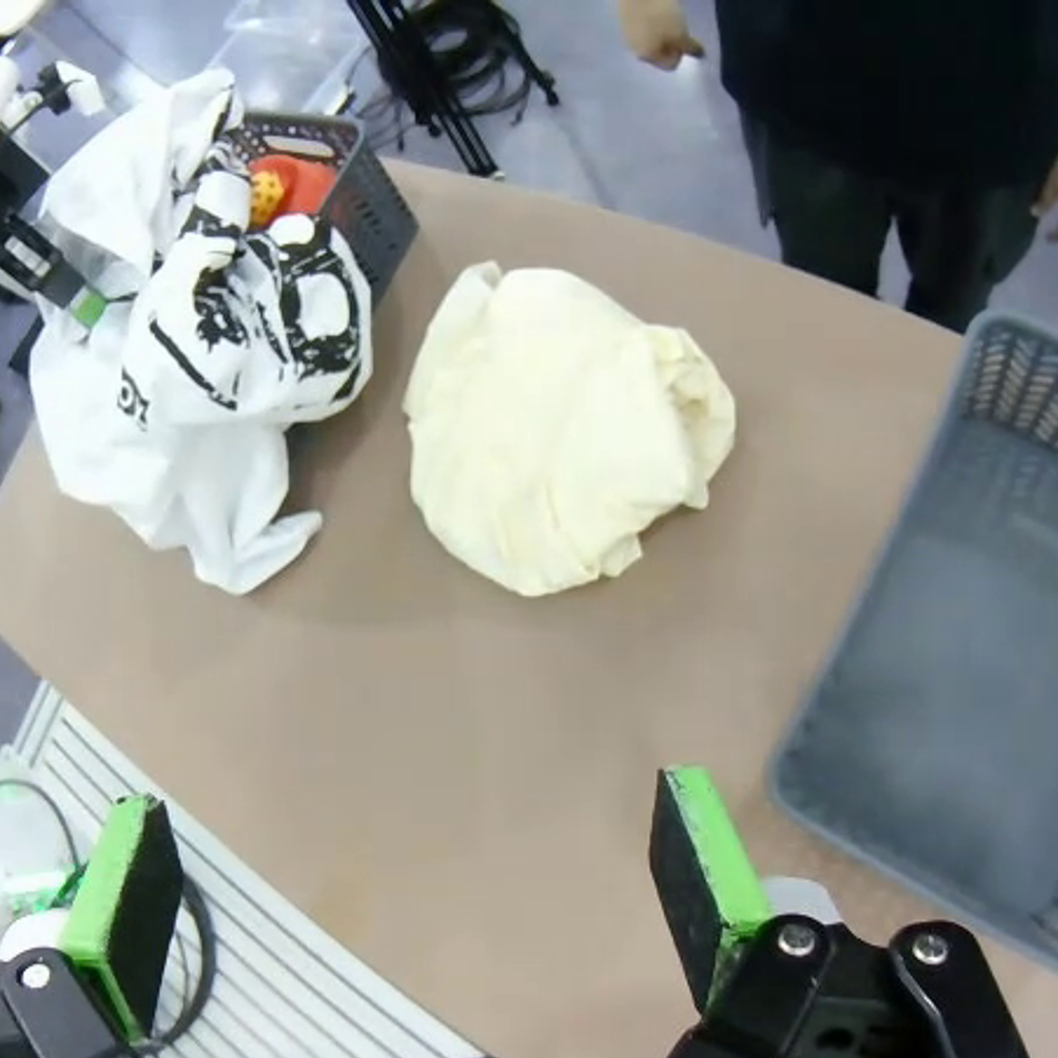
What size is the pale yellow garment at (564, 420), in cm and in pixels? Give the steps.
Real size ≈ 20.5 cm
Opposite edges: (485, 576), (621, 311)
Apparent size = √((621 − 485)² + (576 − 311)²) = 298 px
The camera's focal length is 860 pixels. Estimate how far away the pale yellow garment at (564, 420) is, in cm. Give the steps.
Distance = focal length × real size / apparent size = 860 × 20.5 / 298 = 59.2 cm
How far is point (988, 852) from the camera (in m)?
0.436
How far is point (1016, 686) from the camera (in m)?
0.449
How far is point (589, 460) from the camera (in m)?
0.528
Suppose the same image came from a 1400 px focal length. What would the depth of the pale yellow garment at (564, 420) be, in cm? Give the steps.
Distance = focal length × real size / apparent size = 1400 × 20.5 / 298 = 96.3 cm
